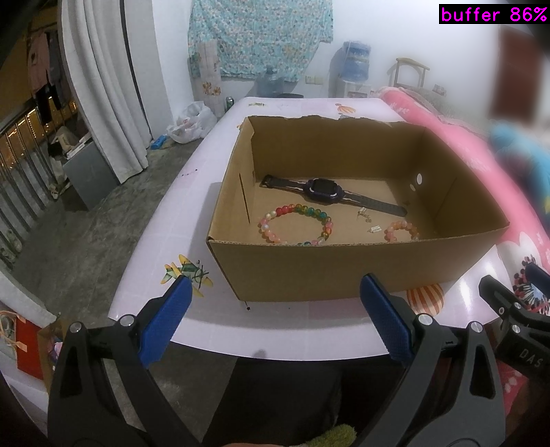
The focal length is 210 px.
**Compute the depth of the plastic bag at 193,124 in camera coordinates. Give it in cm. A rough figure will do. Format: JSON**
{"answer_cm": 145}

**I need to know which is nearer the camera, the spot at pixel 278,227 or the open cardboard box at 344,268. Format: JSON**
{"answer": "open cardboard box at 344,268"}

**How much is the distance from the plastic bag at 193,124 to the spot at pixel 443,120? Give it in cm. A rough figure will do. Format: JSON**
{"answer_cm": 162}

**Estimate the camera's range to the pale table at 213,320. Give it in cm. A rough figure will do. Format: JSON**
{"answer_cm": 20}

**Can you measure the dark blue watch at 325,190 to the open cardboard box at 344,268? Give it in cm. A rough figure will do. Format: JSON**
{"answer_cm": 17}

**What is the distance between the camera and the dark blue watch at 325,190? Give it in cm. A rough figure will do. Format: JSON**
{"answer_cm": 31}

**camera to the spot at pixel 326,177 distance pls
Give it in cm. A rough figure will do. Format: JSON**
{"answer_cm": 35}

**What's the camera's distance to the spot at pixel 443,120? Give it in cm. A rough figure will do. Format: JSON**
{"answer_cm": 50}

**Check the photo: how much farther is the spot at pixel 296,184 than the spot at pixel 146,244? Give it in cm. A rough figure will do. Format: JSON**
{"answer_cm": 6}

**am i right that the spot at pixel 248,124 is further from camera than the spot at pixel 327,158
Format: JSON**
{"answer": false}

